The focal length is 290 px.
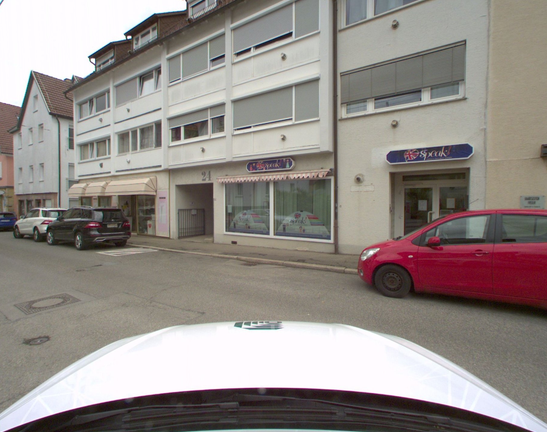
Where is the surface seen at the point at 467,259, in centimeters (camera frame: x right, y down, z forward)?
(299, 66, 478)

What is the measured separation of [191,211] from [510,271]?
42.2 ft

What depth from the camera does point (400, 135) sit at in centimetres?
859

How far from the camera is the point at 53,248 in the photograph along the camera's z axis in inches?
472

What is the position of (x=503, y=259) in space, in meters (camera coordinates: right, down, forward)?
(3.35, 0.63, 4.55)

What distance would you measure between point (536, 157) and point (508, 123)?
3.25ft

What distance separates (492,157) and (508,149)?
0.33 metres

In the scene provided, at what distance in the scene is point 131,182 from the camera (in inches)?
583

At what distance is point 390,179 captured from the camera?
9.21 meters

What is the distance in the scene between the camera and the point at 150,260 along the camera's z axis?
9161mm

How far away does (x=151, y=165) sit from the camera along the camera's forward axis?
1444 cm

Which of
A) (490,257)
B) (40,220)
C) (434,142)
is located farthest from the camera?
(40,220)

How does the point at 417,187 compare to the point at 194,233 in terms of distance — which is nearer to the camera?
the point at 417,187

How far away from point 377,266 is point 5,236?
72.3 ft

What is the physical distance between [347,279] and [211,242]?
7.34 metres

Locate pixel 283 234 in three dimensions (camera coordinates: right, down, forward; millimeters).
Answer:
(316, 650, 10830)

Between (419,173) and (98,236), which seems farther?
(98,236)

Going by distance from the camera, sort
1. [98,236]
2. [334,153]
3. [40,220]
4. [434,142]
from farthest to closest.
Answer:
[40,220]
[98,236]
[334,153]
[434,142]

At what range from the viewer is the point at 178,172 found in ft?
44.9

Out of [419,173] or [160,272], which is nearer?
[160,272]

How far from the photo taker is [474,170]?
7735mm

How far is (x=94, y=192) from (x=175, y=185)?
6.35 m

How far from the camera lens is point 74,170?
1888 cm
